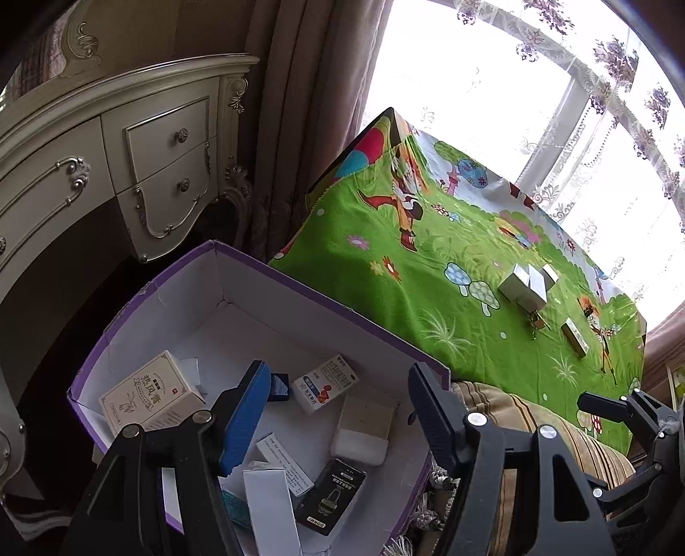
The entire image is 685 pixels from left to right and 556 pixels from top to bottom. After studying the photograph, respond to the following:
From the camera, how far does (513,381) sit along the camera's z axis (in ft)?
0.85

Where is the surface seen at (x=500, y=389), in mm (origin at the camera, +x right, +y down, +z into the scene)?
(173, 100, 229)

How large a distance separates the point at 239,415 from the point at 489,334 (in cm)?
31.3

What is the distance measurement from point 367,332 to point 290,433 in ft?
0.48

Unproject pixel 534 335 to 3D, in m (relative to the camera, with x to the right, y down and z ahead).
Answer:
(0.299, 0.060, 0.317)

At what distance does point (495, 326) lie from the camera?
304 millimetres

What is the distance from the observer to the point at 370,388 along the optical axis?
320 millimetres

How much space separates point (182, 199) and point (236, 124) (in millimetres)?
224

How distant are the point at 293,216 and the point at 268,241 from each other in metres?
0.12

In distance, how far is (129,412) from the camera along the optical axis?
162 millimetres

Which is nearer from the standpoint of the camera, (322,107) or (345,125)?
(322,107)

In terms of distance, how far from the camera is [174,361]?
0.681ft

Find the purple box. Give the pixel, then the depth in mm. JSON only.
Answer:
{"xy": [297, 287], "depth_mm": 266}

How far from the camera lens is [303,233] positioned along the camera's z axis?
0.29 metres

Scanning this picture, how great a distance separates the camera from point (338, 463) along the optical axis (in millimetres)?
233

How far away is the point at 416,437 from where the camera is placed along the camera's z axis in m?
0.24

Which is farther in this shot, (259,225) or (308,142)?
(259,225)

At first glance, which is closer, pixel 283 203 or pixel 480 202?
pixel 480 202
